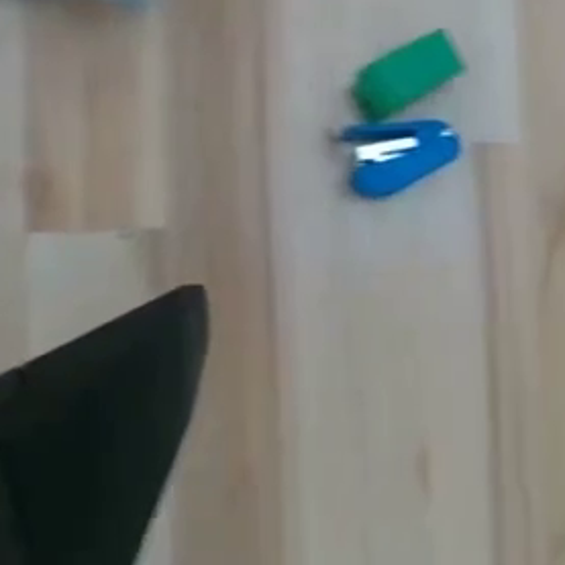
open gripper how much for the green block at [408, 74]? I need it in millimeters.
About 19 mm

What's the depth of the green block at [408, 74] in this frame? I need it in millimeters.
About 225 mm

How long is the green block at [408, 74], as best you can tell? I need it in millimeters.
About 39 mm

